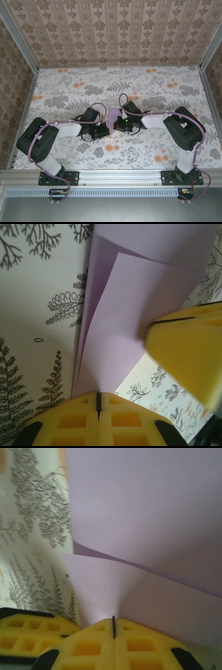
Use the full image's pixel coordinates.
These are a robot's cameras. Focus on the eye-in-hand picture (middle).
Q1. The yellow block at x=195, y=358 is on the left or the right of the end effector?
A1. From what I can see, right.

